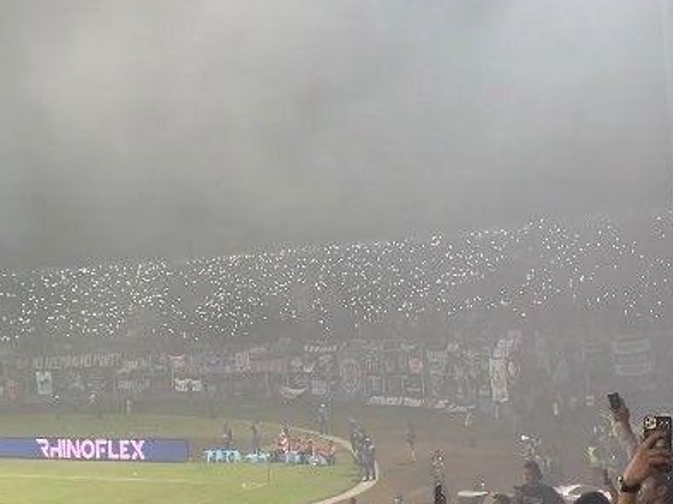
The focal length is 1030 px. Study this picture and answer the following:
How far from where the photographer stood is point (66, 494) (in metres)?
35.3

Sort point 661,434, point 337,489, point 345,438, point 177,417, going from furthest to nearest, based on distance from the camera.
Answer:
point 177,417 > point 345,438 > point 337,489 > point 661,434

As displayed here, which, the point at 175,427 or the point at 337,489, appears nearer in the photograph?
the point at 337,489

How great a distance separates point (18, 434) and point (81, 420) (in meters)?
7.13

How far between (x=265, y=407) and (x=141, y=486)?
2875 cm

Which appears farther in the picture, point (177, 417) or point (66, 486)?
point (177, 417)

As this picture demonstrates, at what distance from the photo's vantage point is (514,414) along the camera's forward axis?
44077 millimetres

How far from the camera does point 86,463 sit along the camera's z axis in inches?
1730

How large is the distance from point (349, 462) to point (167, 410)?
2815 cm

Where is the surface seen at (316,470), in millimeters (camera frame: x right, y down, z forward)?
(-765, 8291, 38882)

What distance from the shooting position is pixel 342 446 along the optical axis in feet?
154

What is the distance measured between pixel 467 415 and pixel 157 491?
53.4 ft

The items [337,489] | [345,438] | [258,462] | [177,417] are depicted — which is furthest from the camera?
[177,417]

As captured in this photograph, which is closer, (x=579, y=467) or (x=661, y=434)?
(x=661, y=434)

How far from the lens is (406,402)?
187 feet

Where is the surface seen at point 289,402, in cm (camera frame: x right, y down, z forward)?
(-299, 945, 6444)

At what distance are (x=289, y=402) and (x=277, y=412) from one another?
82.0 inches

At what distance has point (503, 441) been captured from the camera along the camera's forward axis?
43.6 metres

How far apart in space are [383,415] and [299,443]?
1532 cm

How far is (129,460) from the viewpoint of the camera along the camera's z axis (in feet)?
144

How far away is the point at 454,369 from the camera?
178ft

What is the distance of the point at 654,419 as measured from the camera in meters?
5.44

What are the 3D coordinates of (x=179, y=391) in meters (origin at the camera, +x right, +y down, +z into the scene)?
(-10.93, 9.78, 70.74)
